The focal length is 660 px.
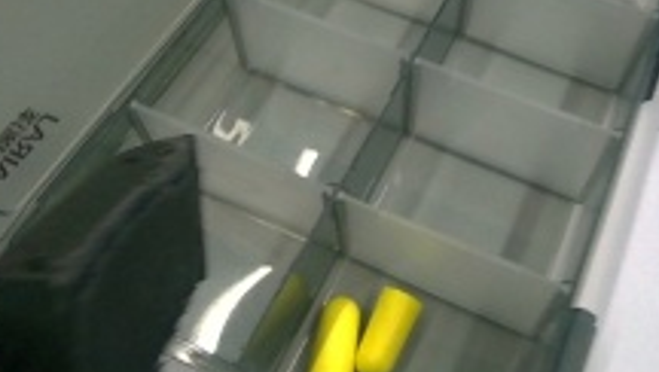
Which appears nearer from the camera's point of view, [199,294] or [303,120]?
[199,294]

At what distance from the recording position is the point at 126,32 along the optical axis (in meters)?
0.25

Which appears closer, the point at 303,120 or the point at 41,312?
the point at 41,312

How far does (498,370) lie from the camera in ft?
0.62

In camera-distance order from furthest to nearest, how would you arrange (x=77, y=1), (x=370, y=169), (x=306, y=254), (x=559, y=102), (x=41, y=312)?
(x=77, y=1) > (x=559, y=102) > (x=370, y=169) > (x=306, y=254) > (x=41, y=312)

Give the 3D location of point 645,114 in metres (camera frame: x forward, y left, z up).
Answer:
(0.226, -0.114, 0.026)

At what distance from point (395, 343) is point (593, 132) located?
0.263 feet

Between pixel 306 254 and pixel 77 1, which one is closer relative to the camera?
pixel 306 254

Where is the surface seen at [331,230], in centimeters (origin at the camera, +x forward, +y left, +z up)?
(18.2, -0.1, -1.2)

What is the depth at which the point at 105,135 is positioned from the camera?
0.19m

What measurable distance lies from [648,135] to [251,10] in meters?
0.14

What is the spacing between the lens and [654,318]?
194mm

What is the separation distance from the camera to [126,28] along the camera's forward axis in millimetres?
250

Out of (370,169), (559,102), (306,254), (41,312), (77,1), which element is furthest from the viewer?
(77,1)

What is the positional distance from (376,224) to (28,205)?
94mm

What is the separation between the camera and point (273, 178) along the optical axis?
186 mm

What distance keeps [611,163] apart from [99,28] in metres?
0.19

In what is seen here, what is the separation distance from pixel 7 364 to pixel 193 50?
0.490 ft

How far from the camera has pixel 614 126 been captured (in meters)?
0.22

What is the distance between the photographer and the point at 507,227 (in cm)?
20.8

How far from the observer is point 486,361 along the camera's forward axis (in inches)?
7.49

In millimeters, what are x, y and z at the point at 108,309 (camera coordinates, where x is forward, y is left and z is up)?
(72, 22, -12)

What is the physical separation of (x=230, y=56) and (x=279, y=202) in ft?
0.23
